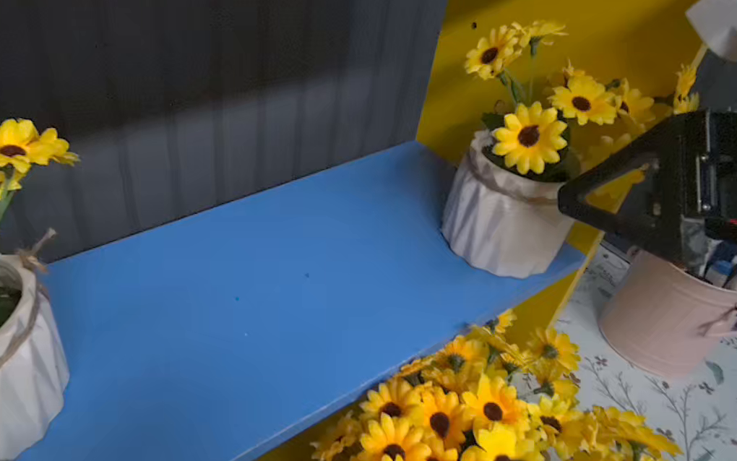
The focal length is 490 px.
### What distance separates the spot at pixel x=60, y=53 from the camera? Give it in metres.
Maybe 0.380 metres.

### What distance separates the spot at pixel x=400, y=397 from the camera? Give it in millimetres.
About 311 millimetres from the camera.

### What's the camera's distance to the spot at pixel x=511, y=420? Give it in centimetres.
Maybe 31.3 centimetres.

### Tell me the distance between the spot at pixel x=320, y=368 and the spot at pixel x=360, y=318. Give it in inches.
That's roughly 2.1 inches.

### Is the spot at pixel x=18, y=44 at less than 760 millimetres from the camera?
Yes

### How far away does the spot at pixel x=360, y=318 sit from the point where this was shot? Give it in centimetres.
About 36.1 centimetres.

